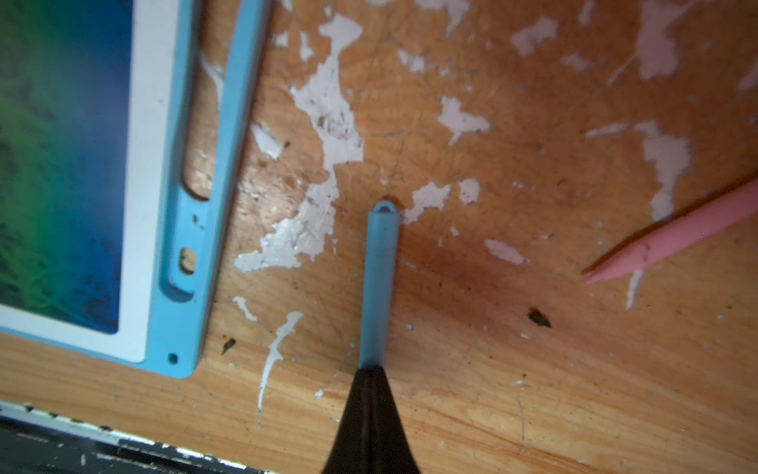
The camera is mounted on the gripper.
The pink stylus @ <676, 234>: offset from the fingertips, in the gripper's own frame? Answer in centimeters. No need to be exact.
Move 9 centimeters right, 5 centimeters up and 1 centimeter forward.
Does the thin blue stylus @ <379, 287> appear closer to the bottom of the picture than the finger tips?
No.
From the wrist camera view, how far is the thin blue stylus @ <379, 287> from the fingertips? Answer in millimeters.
38 millimeters from the fingertips.
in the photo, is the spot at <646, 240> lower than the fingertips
No.
